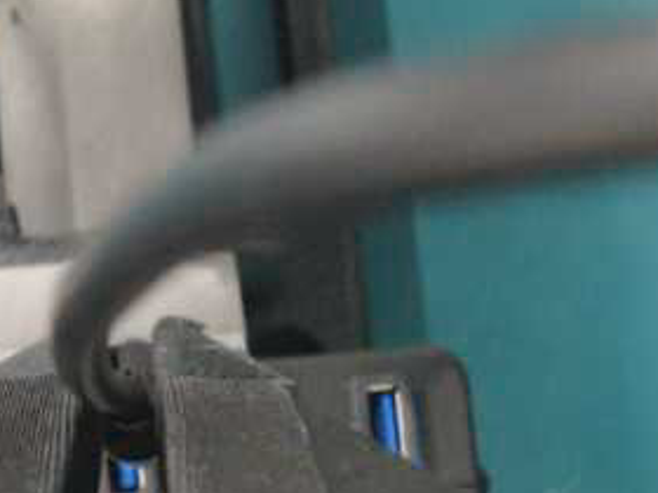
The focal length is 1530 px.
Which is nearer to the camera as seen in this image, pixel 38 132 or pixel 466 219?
pixel 38 132

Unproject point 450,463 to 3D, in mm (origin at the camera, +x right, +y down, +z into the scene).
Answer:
(19, 34, 240)

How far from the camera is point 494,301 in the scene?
1.001ft

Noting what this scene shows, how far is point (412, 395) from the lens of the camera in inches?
9.49

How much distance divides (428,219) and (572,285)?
0.103 feet

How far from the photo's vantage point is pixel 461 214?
0.31m

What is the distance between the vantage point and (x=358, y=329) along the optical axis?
0.938ft

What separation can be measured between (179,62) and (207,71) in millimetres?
24

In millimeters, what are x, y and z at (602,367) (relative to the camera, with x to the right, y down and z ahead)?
(54, 24, 307)

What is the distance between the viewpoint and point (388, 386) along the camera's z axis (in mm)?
241

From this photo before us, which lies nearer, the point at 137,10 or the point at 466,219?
the point at 137,10

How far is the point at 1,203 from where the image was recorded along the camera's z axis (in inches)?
10.15

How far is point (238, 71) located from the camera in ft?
0.99

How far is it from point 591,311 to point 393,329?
1.59 inches

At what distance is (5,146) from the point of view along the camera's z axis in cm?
25.9

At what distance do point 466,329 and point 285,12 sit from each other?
0.07 m

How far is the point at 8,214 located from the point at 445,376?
7.3cm

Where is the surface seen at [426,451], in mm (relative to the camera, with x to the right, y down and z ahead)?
(15, 32, 240)

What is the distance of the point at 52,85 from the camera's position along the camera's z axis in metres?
0.26
